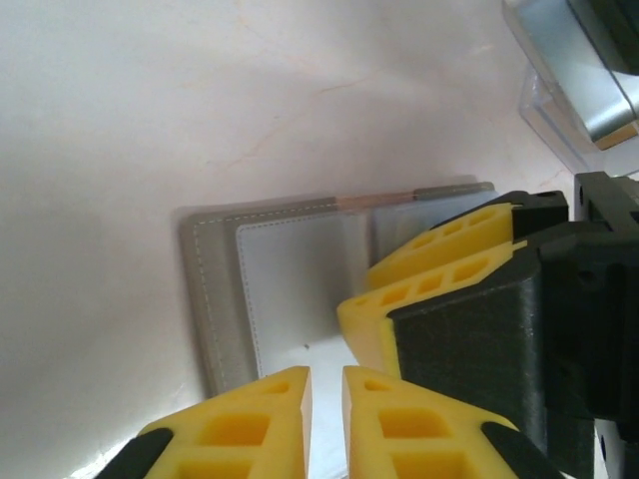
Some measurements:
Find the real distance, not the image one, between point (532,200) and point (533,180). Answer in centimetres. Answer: 12.4 centimetres
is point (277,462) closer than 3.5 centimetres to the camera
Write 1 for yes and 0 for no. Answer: 0
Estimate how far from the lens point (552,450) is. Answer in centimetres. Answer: That's 10.1 centimetres.
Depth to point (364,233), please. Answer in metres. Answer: 0.162 metres.
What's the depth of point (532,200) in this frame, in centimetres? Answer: 13.5 centimetres or so.
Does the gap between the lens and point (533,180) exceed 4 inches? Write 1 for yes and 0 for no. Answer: 1
